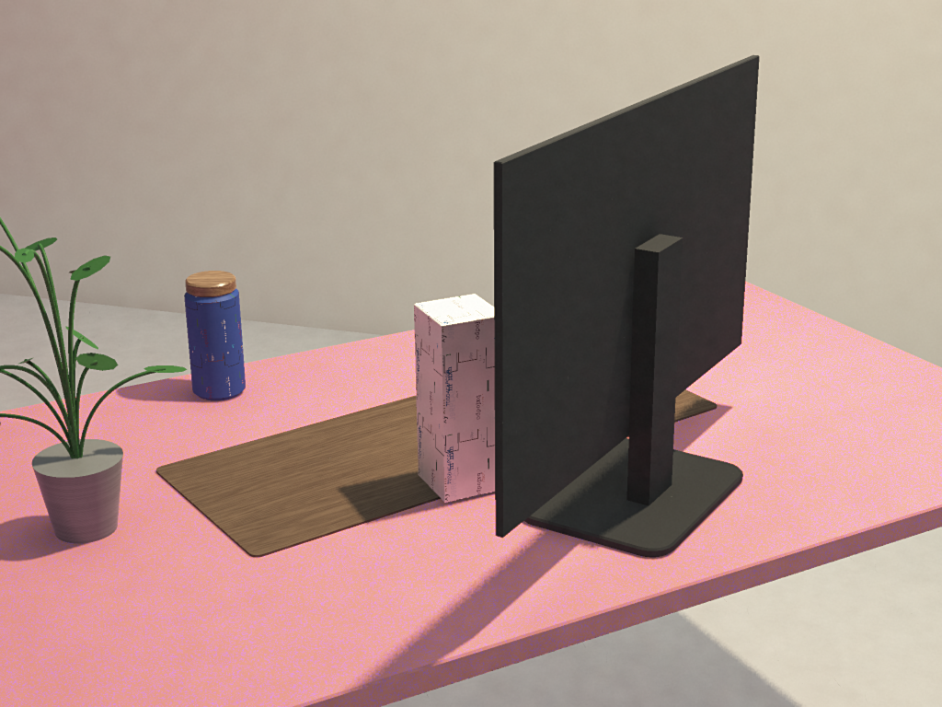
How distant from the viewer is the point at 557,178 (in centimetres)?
123.3

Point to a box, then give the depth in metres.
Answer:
[455,396], 1.468 metres

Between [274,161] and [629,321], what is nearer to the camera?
[629,321]

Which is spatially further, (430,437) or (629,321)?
(430,437)

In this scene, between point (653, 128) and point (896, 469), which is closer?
point (653, 128)

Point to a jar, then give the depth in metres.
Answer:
(214, 335), 1.729 metres

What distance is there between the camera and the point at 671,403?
147.8 cm

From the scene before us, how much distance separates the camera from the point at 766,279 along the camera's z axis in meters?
3.829

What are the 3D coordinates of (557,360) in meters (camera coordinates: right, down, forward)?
(0.078, 0.006, 1.300)

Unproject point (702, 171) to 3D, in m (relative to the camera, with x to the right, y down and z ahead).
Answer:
(0.239, -0.188, 1.502)

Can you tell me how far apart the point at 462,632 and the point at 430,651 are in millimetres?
39

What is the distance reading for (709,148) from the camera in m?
1.507

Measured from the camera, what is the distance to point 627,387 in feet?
4.734

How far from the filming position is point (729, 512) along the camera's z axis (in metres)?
1.485

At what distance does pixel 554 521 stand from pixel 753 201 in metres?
2.470

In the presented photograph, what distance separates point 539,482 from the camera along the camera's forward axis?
1.314 metres

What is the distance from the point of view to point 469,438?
1492mm

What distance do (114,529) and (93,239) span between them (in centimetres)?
314.1

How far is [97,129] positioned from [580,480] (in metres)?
3.133
